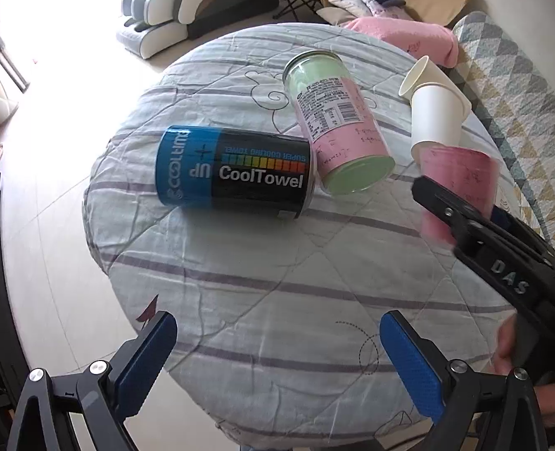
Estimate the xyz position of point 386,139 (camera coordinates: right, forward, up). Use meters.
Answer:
(0.122, 0.257, 0.098)

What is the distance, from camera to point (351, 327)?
7.59 inches

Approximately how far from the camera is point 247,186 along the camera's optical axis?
0.547 feet

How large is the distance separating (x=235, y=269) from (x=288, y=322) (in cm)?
5.9

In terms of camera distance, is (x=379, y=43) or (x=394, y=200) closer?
(x=394, y=200)

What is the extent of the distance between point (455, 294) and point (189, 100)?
1.157ft

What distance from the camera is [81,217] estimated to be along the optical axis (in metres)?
0.895

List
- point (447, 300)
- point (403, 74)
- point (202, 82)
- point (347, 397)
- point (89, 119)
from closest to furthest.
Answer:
1. point (347, 397)
2. point (447, 300)
3. point (202, 82)
4. point (403, 74)
5. point (89, 119)

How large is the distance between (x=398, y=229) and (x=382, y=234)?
2.1 centimetres

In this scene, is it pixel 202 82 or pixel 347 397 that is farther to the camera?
pixel 202 82

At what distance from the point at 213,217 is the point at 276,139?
84 millimetres

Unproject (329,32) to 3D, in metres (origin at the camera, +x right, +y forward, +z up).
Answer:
(0.082, 0.315, 0.310)

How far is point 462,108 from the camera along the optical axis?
223mm

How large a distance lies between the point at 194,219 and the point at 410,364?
0.612ft

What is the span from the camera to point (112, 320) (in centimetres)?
78.6

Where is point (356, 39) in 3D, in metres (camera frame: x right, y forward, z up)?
(0.128, 0.318, 0.305)

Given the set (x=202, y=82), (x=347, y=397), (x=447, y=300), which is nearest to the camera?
(x=347, y=397)

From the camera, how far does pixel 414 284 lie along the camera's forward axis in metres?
0.210

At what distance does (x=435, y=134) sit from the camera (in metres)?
0.211

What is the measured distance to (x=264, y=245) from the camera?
206 mm

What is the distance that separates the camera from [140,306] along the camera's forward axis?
0.182m

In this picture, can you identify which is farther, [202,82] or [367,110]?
[202,82]

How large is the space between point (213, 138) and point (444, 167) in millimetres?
153
